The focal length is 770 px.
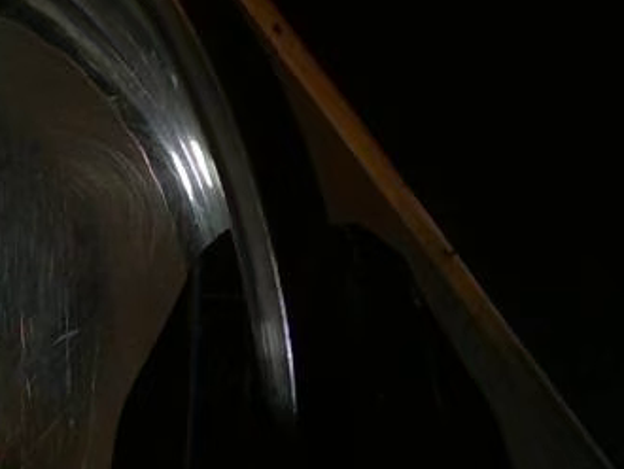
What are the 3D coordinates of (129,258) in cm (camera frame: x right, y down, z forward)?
(-2.9, 0.4, 12.0)

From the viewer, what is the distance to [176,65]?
0.083 m

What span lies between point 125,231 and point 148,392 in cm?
4.9

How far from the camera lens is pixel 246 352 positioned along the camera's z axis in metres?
0.078

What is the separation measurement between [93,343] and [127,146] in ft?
0.106

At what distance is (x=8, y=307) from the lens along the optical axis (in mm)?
129

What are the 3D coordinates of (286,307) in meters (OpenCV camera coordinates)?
(-0.003, 0.007, 0.080)

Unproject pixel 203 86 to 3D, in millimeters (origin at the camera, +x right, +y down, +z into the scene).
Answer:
(-12, -16, 82)

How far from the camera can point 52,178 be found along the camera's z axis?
0.409ft

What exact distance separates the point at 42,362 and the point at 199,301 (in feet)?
0.190

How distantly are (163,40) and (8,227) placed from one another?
61mm

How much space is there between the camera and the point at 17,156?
0.127 meters

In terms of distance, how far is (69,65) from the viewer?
121mm

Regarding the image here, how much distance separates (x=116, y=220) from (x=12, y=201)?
0.071 feet

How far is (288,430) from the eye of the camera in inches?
3.02

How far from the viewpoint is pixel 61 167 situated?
124mm

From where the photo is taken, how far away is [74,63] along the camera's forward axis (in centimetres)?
12.0

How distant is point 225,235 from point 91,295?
4.6 centimetres
